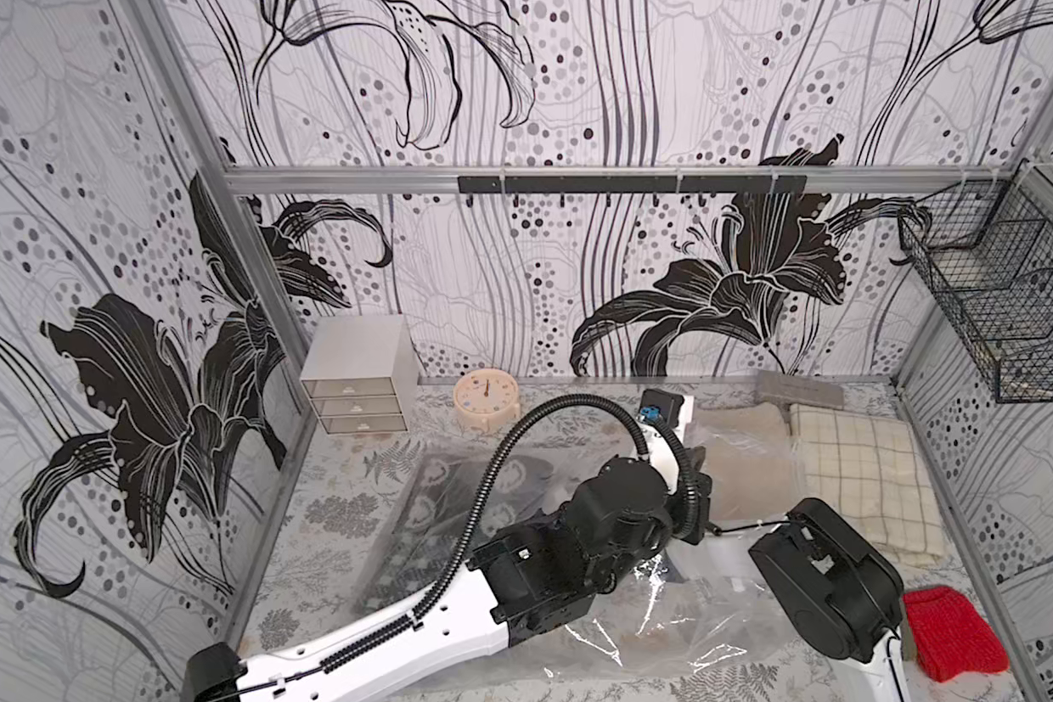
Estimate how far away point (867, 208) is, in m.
1.00
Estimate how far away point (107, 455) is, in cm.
73.8
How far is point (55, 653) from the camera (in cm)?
66.9
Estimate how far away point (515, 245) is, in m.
1.05
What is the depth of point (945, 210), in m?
0.99
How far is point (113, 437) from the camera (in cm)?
73.6
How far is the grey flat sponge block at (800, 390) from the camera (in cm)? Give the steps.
Endpoints: (755, 385), (844, 394)
Physical size ≈ 17.2 cm
Apparent size = √((844 - 755)² + (394 - 385)²) = 89 px
Focal length ≈ 620 px
Depth = focal length · physical size / apparent size = 620 · 17.2 / 89 = 119.8 cm
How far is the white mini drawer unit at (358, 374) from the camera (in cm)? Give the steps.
Endpoints: (358, 315), (358, 432)
Physical size ≈ 21.8 cm
Apparent size = 432 - 315 = 117 px
Depth = focal length · physical size / apparent size = 620 · 21.8 / 117 = 115.5 cm
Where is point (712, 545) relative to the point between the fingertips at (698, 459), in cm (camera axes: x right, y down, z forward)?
1.8, 9.5, 1.8
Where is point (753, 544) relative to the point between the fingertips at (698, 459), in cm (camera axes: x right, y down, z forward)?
4.4, 8.1, -5.4
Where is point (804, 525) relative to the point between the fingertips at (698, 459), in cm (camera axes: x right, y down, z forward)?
9.8, 6.4, -4.2
